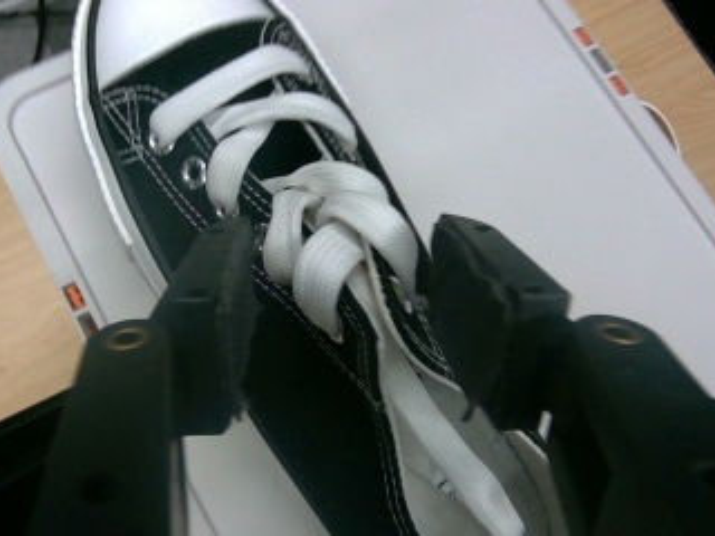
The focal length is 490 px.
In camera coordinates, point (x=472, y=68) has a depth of 212 millimeters.
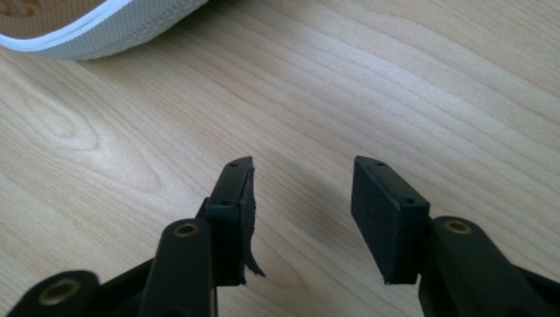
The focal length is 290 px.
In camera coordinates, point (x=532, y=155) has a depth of 124 millimeters.
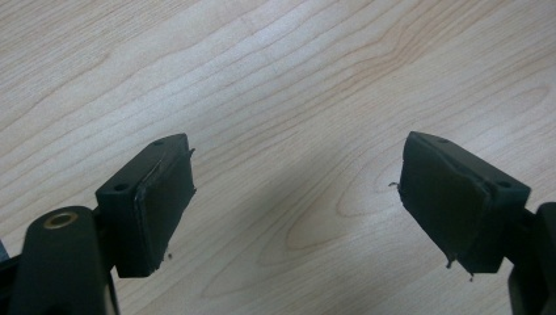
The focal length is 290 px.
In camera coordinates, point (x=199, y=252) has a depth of 137 millimeters.
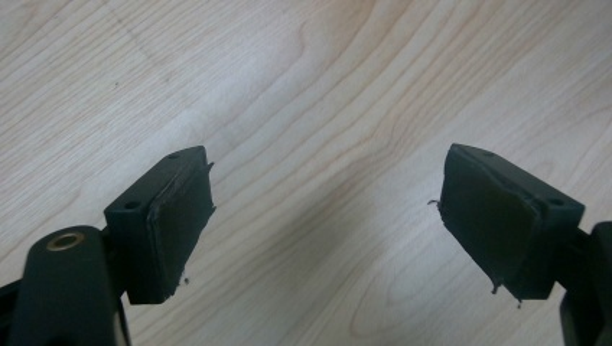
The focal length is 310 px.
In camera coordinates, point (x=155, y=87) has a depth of 153 millimeters.
